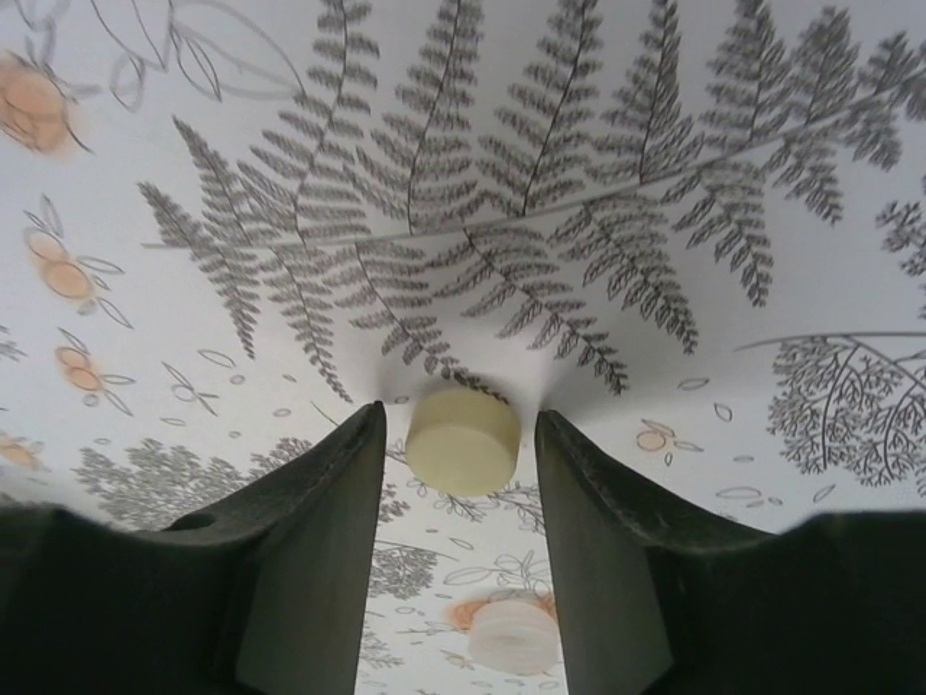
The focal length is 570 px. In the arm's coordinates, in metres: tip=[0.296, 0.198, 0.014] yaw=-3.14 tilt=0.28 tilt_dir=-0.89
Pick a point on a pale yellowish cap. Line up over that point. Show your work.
Pale yellowish cap: at (463, 439)
Spot straight below the gripper: (459, 418)
Offset right in the image: about 0.003 m
Offset up in the image: about 0.002 m
Image right, in the arm's axes = (cos(yaw), sin(yaw)) = (cos(-3.14), sin(-3.14)) = (-1.000, -0.002)
Image up, in the arm's axes = (-sin(yaw), cos(yaw)) = (0.002, -1.000)
Move = offset right * image right + offset up * image up = 0.003 * (-1.000, -0.002) + 0.002 * (0.002, -1.000) = (-0.003, -0.002) m
Goal = tip + move = (0.296, 0.198) + (-0.003, -0.002) = (0.293, 0.196) m
Distance to move = sqrt((-0.003)^2 + (-0.002)^2) = 0.004 m
Already lined up (within 0.02 m)? 0.004 < 0.02, so yes
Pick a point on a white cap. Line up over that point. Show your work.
White cap: at (511, 634)
Spot straight below the gripper: (459, 418)
Offset right in the image: about 0.020 m
Offset up in the image: about -0.120 m
Image right, in the arm's axes = (cos(yaw), sin(yaw)) = (cos(-3.14), sin(-3.14)) = (-1.000, -0.002)
Image up, in the arm's axes = (-sin(yaw), cos(yaw)) = (0.002, -1.000)
Move = offset right * image right + offset up * image up = 0.020 * (-1.000, -0.002) + (-0.120) * (0.002, -1.000) = (-0.020, 0.120) m
Goal = tip + move = (0.296, 0.198) + (-0.020, 0.120) = (0.276, 0.318) m
Distance to move = sqrt((-0.020)^2 + 0.120^2) = 0.122 m
Already lined up (within 0.02 m)? 0.122 >= 0.02, so no
